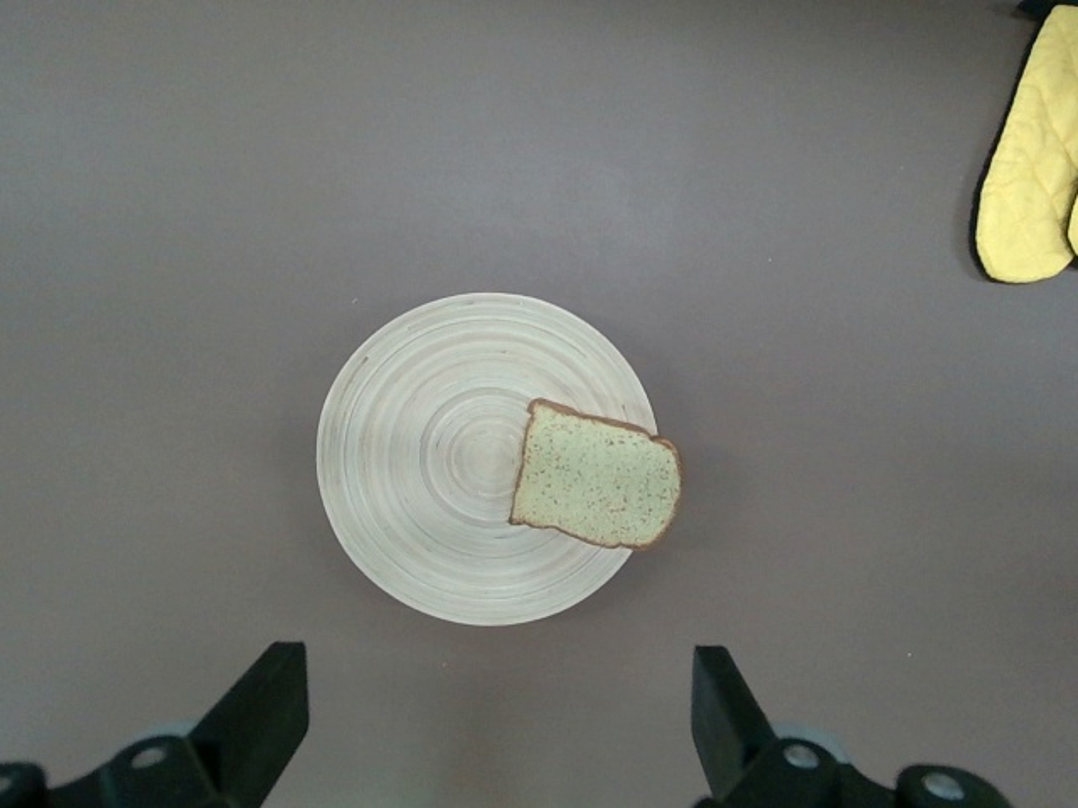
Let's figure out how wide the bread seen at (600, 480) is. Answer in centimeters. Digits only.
13.9
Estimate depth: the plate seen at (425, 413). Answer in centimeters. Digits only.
58.8
